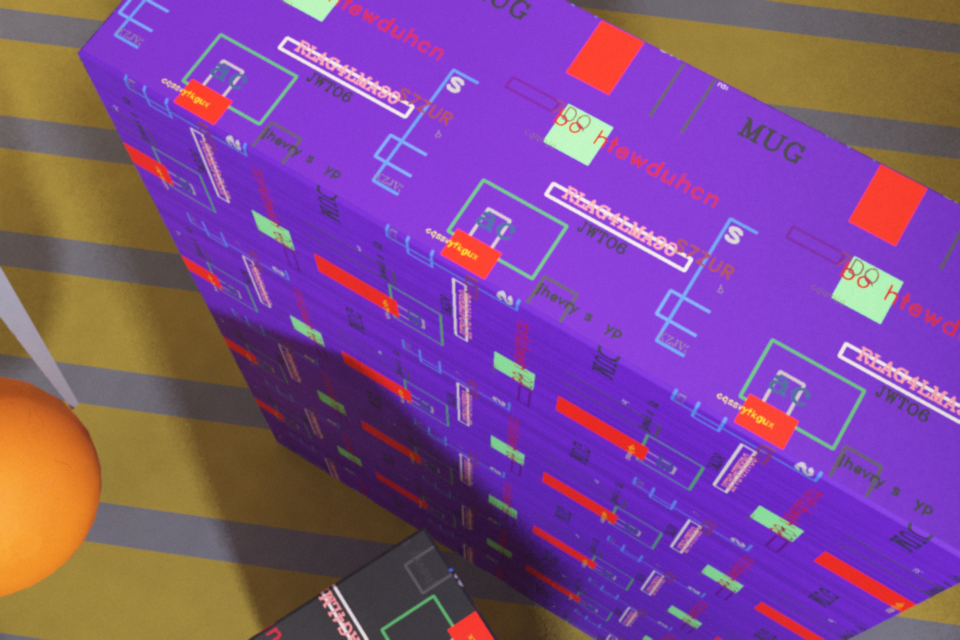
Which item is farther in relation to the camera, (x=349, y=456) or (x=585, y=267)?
(x=349, y=456)

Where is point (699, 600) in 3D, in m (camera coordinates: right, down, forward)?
(0.058, 0.074, 0.344)

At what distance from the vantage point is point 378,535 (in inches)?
19.60

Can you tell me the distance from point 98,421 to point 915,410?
1.204ft

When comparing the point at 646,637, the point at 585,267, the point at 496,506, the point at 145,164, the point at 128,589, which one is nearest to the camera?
the point at 585,267

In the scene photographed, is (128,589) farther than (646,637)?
Yes

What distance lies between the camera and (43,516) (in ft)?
1.221

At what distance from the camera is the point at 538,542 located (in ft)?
1.298

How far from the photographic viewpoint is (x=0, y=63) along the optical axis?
1.884ft

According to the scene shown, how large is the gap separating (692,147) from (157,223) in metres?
0.348

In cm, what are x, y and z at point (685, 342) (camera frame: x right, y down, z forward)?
(3.7, 0.4, 23.2)

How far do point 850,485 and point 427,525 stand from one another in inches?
10.77

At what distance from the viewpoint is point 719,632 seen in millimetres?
362

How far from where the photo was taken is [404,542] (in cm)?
27.6

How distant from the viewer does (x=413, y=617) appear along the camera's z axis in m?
0.270

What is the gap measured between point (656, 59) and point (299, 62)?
0.229ft

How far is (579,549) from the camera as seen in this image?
0.373 meters

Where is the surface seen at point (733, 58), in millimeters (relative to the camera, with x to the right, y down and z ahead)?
(113, -116, 576)

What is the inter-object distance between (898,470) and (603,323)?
0.057 m

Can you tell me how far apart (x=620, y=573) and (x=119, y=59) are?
0.202 m

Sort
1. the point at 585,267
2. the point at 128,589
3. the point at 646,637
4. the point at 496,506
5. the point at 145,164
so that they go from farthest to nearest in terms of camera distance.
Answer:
the point at 128,589, the point at 646,637, the point at 496,506, the point at 145,164, the point at 585,267

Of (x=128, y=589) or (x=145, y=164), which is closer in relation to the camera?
(x=145, y=164)

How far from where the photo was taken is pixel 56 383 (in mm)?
389
